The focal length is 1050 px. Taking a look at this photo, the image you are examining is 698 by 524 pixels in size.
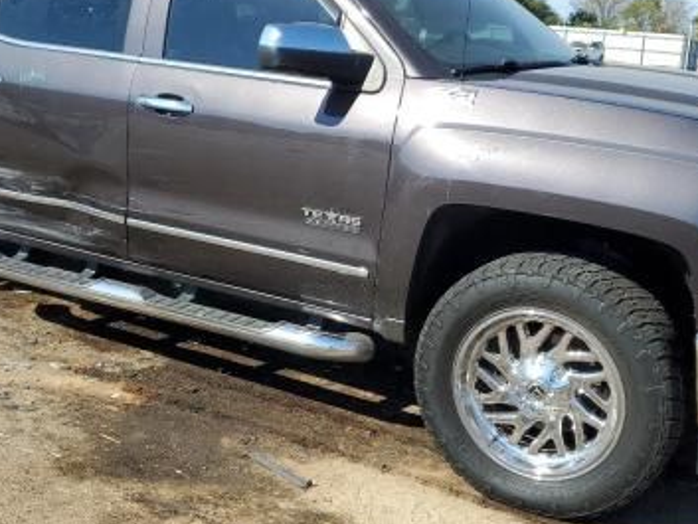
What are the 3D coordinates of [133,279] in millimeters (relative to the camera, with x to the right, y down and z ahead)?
(-972, 79, 4711)

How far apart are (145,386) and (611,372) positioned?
2.08 metres

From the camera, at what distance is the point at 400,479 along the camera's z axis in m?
3.85

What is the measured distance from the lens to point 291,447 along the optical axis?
4.04m

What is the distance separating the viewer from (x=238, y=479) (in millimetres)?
3747

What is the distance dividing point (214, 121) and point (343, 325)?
931 millimetres

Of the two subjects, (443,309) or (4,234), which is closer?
(443,309)

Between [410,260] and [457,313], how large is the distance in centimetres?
26

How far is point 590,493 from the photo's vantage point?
137 inches

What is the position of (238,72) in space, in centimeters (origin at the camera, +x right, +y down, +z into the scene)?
(-43, -74, 401)

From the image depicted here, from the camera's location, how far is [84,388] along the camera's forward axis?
4490mm

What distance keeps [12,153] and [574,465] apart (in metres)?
2.75

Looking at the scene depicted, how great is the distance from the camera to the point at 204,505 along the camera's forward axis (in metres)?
3.54

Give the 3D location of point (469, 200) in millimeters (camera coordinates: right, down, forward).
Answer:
(403, -207, 3516)

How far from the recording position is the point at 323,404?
4.51 meters

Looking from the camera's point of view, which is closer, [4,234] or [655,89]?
[655,89]

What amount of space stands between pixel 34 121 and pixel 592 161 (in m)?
2.47

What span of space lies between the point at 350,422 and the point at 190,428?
66 centimetres

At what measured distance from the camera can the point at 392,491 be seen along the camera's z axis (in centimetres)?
375

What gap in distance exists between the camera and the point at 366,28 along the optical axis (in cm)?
381

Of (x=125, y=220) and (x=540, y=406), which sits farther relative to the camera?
(x=125, y=220)
